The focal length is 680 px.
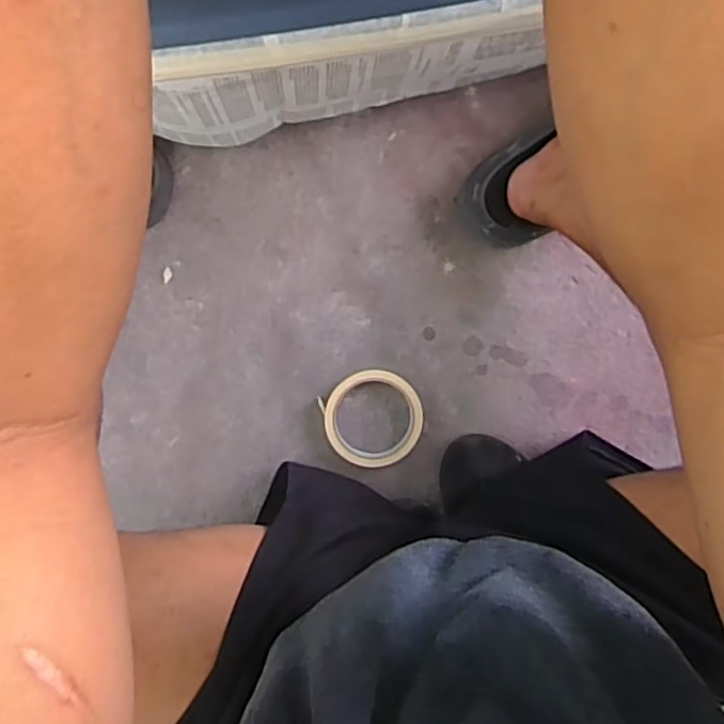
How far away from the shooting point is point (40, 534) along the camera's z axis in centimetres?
21.1

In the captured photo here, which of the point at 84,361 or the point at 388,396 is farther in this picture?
the point at 388,396

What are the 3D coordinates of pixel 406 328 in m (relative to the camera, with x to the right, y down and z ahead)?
(0.045, -0.034, 0.693)

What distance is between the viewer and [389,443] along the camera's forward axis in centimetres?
69.6

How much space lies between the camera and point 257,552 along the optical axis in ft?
1.729

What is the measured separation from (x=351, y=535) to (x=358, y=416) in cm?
16.3

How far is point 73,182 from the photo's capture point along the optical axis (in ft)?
0.582

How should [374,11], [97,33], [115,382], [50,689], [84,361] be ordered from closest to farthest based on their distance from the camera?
[97,33]
[50,689]
[84,361]
[374,11]
[115,382]

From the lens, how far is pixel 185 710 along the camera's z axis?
18.08 inches

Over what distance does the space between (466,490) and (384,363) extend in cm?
15.2

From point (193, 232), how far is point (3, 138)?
0.535m

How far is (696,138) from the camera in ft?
0.625

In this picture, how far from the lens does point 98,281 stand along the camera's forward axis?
0.209 meters

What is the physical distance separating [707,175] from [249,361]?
1.769 ft

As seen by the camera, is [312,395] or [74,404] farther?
[312,395]

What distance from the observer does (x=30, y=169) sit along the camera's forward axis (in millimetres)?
167

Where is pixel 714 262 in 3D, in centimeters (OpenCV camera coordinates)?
(11.2, -3.2, 21.5)

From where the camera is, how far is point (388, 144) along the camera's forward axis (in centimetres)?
68.4

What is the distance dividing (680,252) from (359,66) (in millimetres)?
370

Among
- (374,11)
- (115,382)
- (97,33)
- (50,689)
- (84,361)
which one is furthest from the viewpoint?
(115,382)

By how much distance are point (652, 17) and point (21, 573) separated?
233mm

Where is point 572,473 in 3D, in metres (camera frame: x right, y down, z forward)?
(0.196, 0.104, 0.630)

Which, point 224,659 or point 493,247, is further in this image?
point 493,247
